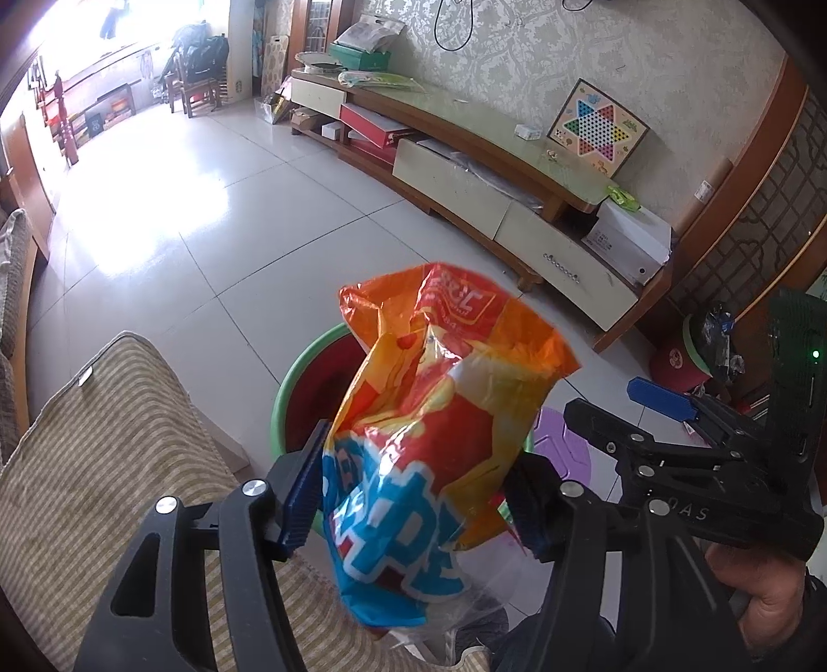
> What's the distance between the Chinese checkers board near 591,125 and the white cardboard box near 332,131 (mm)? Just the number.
1107
